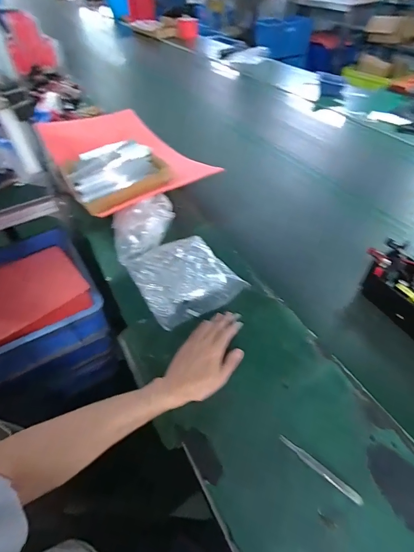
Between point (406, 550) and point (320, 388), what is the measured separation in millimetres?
203

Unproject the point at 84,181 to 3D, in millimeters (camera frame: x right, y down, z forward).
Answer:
(-329, -254, 879)

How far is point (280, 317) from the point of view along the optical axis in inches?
24.01

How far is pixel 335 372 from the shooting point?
1.788 ft

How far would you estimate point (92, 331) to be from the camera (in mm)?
881

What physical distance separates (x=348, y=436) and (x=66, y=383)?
73.2 cm

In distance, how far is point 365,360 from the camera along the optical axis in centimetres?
62.9

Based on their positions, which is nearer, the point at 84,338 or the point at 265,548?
the point at 265,548

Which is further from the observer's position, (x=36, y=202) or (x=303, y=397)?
(x=36, y=202)

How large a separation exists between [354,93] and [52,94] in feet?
4.345

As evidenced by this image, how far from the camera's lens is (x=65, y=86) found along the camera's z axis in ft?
4.837

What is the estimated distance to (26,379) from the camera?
2.715 feet

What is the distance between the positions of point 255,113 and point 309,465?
83.22 inches

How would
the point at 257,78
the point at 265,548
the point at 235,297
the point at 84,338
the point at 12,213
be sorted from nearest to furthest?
1. the point at 265,548
2. the point at 235,297
3. the point at 84,338
4. the point at 12,213
5. the point at 257,78

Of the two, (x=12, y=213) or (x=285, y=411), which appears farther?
(x=12, y=213)

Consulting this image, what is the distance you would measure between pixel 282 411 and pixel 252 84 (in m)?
2.077

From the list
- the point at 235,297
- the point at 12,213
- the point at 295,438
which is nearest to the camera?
the point at 295,438

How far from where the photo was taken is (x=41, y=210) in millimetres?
1001

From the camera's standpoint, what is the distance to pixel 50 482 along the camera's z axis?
1.219ft

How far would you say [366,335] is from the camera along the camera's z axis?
2.085ft

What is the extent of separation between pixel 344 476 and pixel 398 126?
1245mm

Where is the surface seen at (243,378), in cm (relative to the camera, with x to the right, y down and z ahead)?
(6.1, 17.2, 55.5)

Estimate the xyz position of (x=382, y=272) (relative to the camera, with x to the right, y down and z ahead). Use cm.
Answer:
(34.2, -0.7, 63.2)
